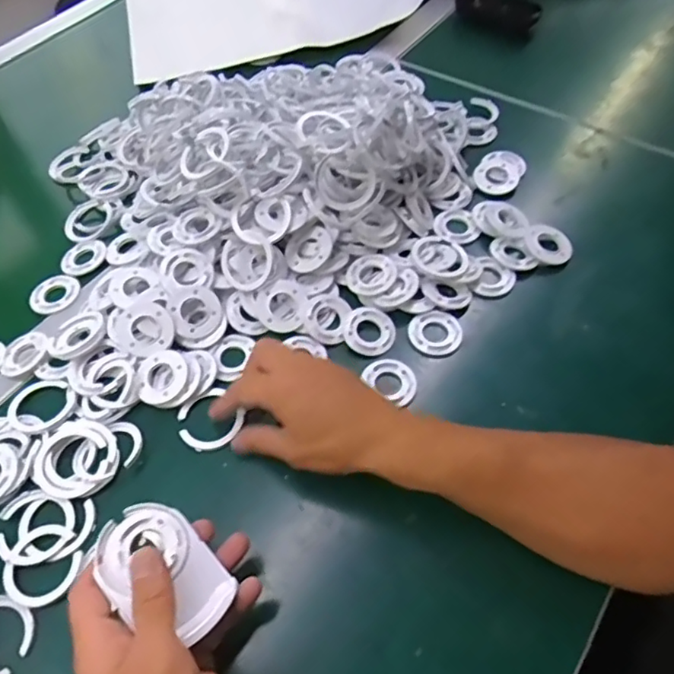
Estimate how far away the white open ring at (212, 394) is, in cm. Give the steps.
Opposite edges: (179, 435), (225, 389)
True span: about 5.0 cm
Apparent span = sqrt((225 - 179)^2 + (435 - 389)^2) = 65 px
Focal length: about 570 px
Depth = focal length * true span / apparent span = 570 * 5.0 / 65 = 43.8 cm
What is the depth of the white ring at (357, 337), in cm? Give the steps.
Opposite edges: (343, 331), (395, 331)
True span: about 4.4 cm
Apparent span = 395 - 343 = 52 px
Depth = focal length * true span / apparent span = 570 * 4.4 / 52 = 48.2 cm
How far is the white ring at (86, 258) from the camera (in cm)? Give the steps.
Opposite edges: (60, 267), (106, 249)
True span: about 4.7 cm
Apparent span = sqrt((106 - 60)^2 + (267 - 249)^2) = 49 px
Depth = focal length * true span / apparent span = 570 * 4.7 / 49 = 54.7 cm
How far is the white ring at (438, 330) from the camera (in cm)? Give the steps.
Opposite edges: (407, 333), (462, 333)
True span: about 4.6 cm
Apparent span = 462 - 407 = 55 px
Depth = focal length * true span / apparent span = 570 * 4.6 / 55 = 47.7 cm
